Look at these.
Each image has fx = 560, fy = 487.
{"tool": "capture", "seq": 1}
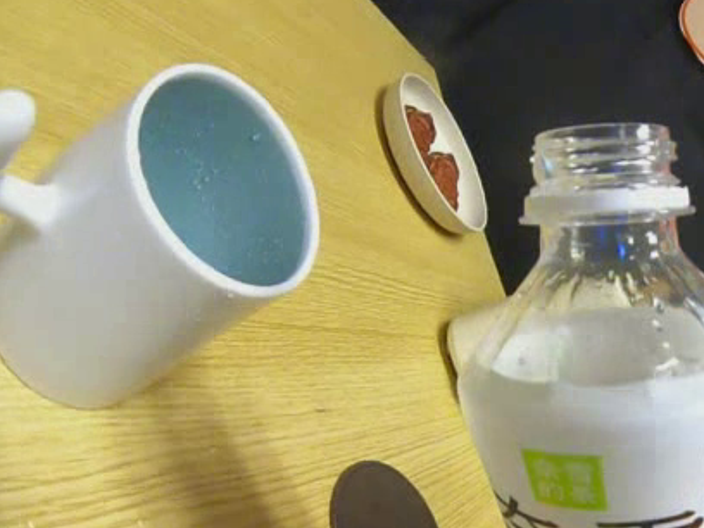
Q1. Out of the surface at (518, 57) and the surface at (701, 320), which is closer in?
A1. the surface at (701, 320)

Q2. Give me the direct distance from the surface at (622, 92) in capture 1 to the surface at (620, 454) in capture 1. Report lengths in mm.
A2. 759 millimetres

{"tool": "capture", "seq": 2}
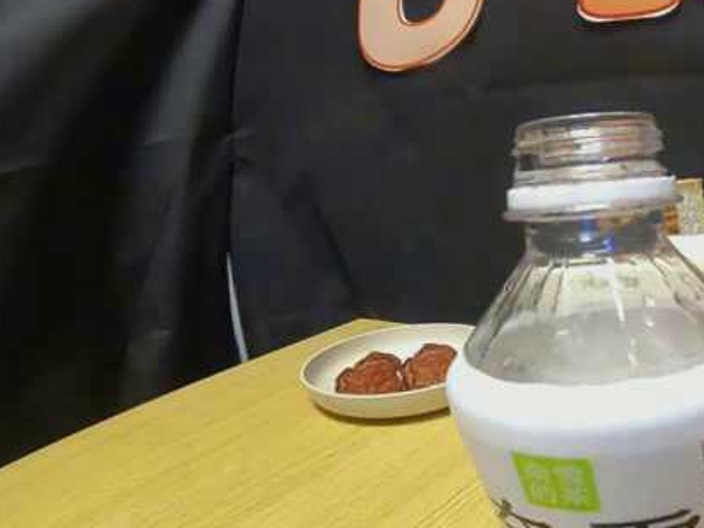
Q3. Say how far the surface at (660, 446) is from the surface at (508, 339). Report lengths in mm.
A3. 31 millimetres

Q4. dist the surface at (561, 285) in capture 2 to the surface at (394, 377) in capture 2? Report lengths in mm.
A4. 430 millimetres

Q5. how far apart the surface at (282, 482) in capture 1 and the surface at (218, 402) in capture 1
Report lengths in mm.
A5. 52 millimetres

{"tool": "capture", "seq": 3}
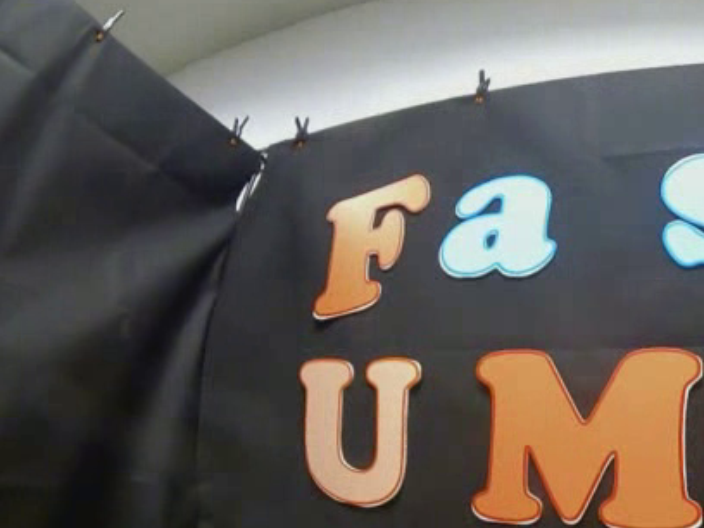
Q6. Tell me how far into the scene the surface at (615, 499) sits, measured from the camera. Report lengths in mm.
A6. 620 millimetres

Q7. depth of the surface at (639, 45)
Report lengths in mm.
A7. 1533 millimetres

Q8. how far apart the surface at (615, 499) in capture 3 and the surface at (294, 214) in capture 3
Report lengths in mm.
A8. 1110 millimetres

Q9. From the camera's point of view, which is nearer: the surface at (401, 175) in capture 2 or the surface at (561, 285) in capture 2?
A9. the surface at (561, 285) in capture 2

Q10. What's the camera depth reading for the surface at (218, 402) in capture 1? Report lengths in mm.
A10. 261 millimetres

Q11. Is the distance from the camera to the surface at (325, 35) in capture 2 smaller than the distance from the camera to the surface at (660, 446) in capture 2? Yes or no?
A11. no

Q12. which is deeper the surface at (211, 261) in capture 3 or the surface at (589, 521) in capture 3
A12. the surface at (211, 261) in capture 3

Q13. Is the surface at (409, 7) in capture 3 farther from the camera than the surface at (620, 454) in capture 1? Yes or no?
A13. yes

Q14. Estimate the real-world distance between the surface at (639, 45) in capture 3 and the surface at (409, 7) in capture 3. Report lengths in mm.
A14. 1129 millimetres

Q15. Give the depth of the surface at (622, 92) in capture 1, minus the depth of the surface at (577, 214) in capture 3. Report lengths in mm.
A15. -220 millimetres

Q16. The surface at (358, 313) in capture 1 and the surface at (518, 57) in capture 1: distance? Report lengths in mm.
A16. 601 millimetres

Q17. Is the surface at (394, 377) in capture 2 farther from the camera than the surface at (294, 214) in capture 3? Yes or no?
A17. no

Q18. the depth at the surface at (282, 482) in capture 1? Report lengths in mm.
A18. 258 millimetres

